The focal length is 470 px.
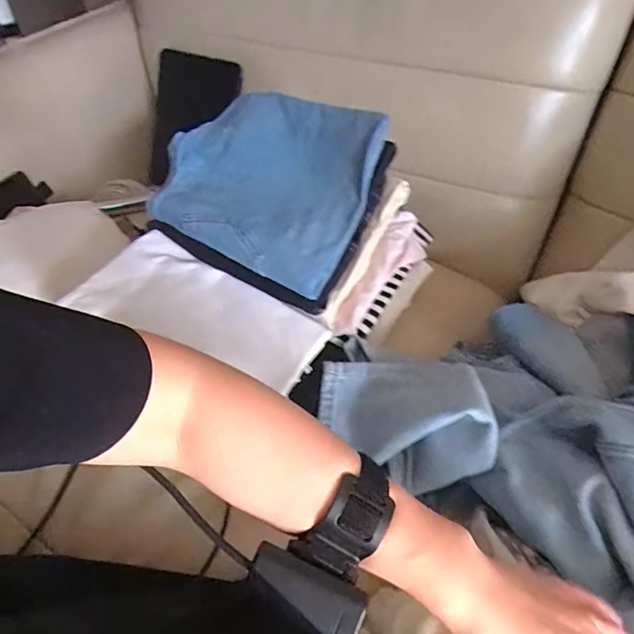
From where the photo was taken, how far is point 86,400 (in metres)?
0.236

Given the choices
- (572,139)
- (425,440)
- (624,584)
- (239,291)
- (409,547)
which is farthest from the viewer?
(572,139)

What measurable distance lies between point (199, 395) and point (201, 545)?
0.277 m

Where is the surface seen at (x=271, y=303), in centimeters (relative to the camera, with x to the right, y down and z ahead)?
(-5.0, -1.4, 51.3)

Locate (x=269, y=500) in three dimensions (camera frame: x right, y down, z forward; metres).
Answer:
(-0.028, 0.109, 0.280)

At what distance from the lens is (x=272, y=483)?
278 mm

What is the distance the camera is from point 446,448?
44.0 cm

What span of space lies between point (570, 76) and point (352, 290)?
0.462 m

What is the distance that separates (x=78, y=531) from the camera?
477 millimetres

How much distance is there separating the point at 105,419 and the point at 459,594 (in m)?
0.218

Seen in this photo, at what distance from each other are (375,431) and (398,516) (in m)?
0.184

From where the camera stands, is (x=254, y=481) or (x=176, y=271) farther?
(x=176, y=271)

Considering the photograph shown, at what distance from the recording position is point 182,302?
0.522m

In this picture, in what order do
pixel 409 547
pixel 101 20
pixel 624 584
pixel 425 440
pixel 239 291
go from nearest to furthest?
pixel 409 547, pixel 624 584, pixel 425 440, pixel 239 291, pixel 101 20

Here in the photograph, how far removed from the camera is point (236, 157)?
601 millimetres

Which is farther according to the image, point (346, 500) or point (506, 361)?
point (506, 361)

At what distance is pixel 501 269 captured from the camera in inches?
32.01

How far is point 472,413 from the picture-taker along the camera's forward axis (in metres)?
0.423

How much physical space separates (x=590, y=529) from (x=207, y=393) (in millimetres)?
317

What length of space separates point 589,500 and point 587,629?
12.0 centimetres

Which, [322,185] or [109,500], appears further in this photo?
[322,185]

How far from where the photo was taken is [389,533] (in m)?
0.272

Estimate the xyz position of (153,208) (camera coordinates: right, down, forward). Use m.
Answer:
(-0.193, -0.128, 0.559)
